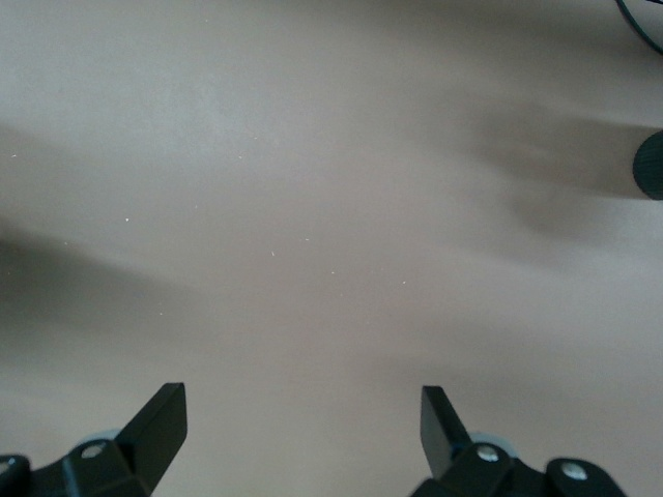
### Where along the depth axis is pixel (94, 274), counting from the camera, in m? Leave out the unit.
0.596

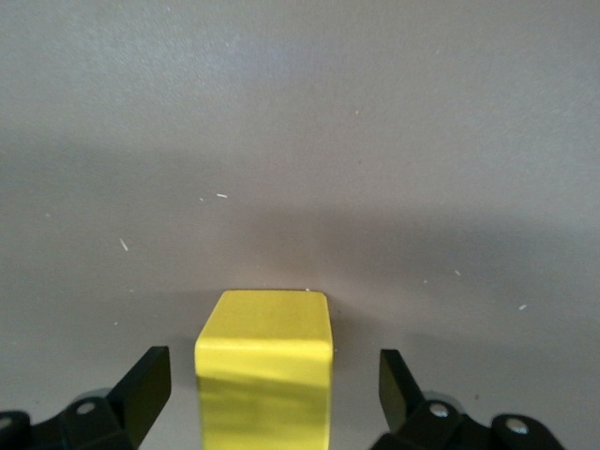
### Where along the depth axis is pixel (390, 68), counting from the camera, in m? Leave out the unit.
0.152

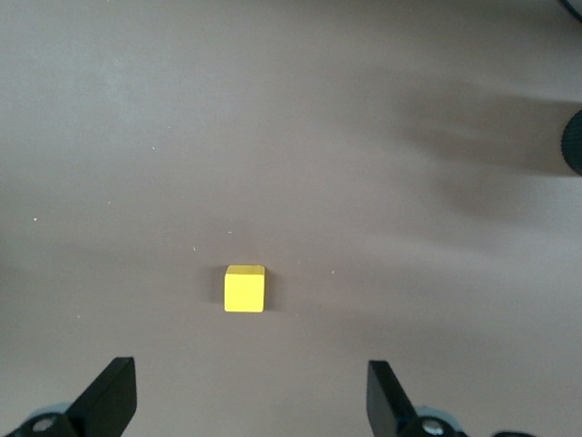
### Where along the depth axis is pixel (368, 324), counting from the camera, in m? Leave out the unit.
0.557

